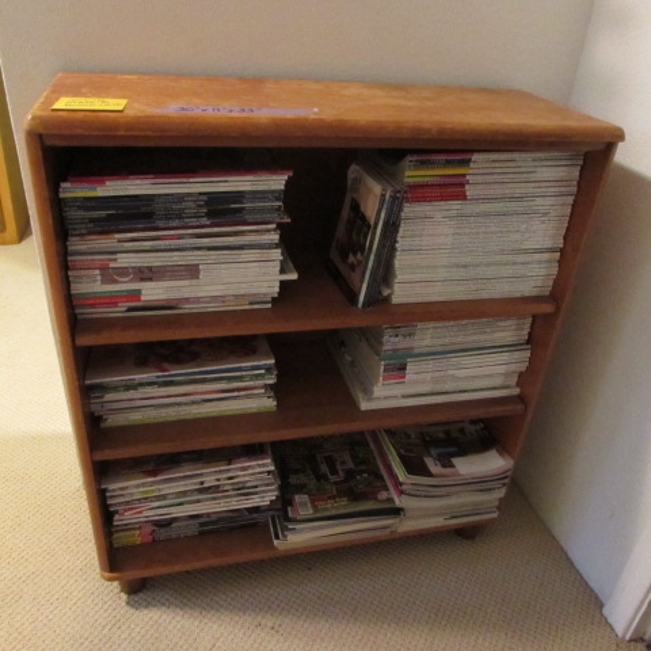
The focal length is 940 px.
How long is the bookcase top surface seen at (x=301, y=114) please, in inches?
About 31.0 inches, I think.
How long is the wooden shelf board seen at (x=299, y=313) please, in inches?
About 27.3 inches, I think.
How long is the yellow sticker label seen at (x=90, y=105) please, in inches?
About 3.6 inches, I think.
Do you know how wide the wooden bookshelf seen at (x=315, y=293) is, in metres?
Close to 0.759 metres.
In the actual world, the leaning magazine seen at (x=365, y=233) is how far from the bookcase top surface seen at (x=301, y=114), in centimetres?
They're about 23.0 centimetres apart.
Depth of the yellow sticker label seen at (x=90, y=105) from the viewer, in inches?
46.0 inches.
